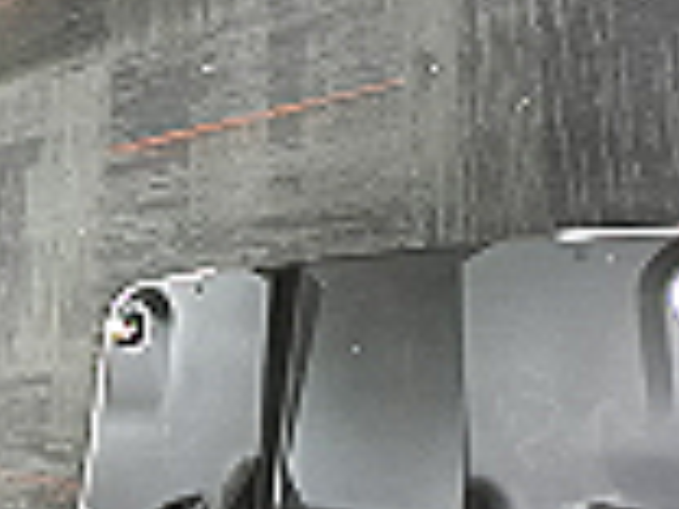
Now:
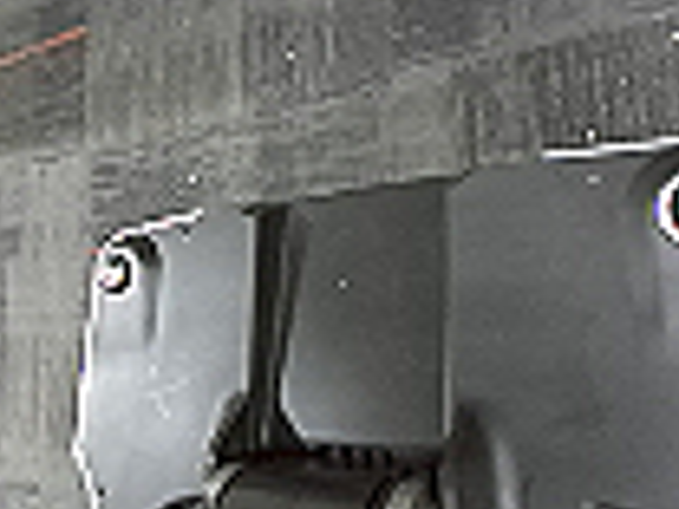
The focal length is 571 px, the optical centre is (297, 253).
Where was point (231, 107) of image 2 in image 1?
[245, 1]
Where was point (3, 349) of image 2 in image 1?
[20, 252]
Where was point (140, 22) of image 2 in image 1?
out of view
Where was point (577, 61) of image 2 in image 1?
out of view
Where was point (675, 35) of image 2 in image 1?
out of view
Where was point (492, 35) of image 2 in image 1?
out of view
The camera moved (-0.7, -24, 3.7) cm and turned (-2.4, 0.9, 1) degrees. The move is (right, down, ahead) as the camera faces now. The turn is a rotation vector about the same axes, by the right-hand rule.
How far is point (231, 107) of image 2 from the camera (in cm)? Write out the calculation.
Same point in image 1: (245, 1)
Lens distortion: small
With the camera's turn undone = (245, 1) rotated by (2.4, -0.9, -1) degrees = (230, -28)
Disparity in y = -28 - 107 = -135 px
Pixels from centre = -28 - 253 = -281 px
Depth = (focal length · move down - pixels from centre · move ahead) / disparity = (571 · (-24) - (-281) · 3.7) / (-135) = (-13704 - (-1039.7)) / (-135) = -12664.3 / (-135) = 93.8 cm
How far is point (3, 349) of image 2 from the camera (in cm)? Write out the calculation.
Same point in image 1: (20, 252)
Lens distortion: small
With the camera's turn undone = (20, 252) rotated by (2.4, -0.9, -1) degrees = (8, 233)
Disparity in y = 233 - 349 = -116 px
Pixels from centre = 233 - 253 = -20 px
Depth = (focal length · move down - pixels from centre · move ahead) / disparity = (571 · (-24) - (-20) · 3.7) / (-116) = (-13704 - (-74)) / (-116) = -13630 / (-116) = 117.5 cm
